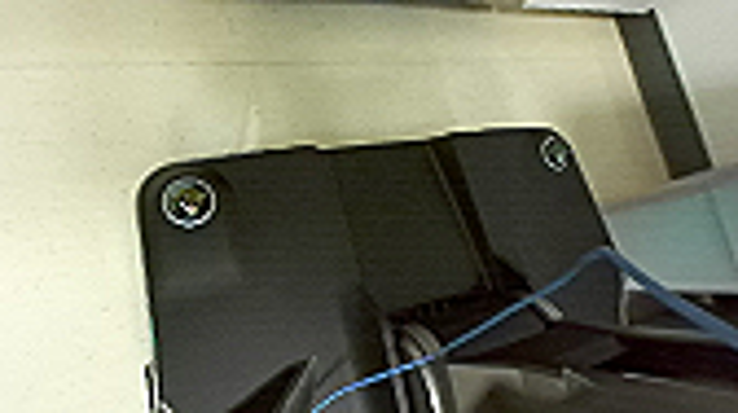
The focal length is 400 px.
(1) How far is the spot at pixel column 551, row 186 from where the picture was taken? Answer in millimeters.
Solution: Roughly 610 mm.
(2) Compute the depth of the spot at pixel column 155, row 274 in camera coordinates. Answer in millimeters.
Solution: The camera is 411 mm from the spot at pixel column 155, row 274.
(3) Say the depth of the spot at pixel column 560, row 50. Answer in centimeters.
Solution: That's 114.1 cm.
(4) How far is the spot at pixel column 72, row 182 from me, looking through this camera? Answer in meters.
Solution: 0.651 m from the camera.
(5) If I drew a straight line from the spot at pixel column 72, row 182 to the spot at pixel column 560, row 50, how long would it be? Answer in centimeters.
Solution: Roughly 121.4 cm in a straight line.
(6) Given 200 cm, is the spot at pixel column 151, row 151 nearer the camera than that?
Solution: yes
